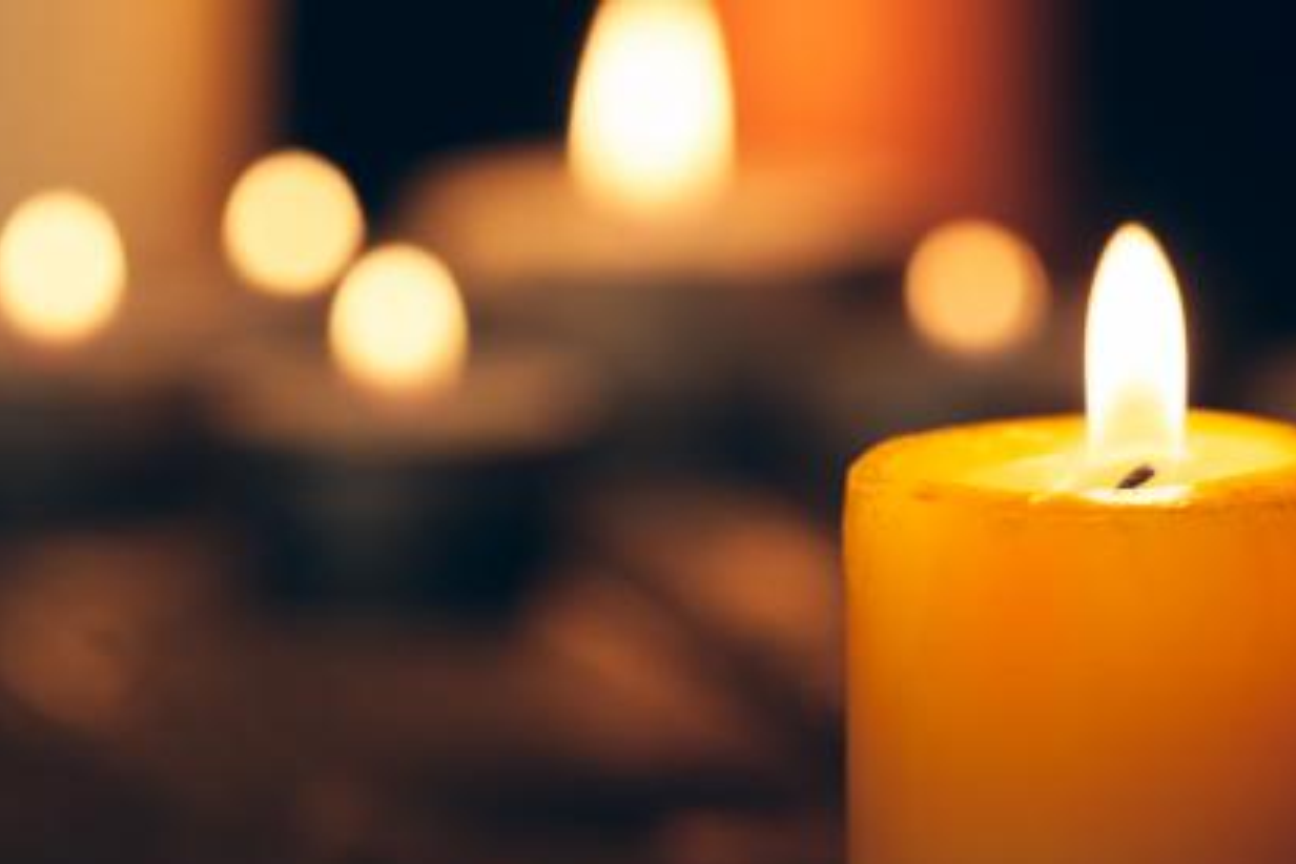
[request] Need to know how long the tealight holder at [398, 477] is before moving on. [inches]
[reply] roughly 1.7 inches
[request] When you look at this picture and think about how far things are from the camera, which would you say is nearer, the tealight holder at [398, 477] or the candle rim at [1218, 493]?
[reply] the candle rim
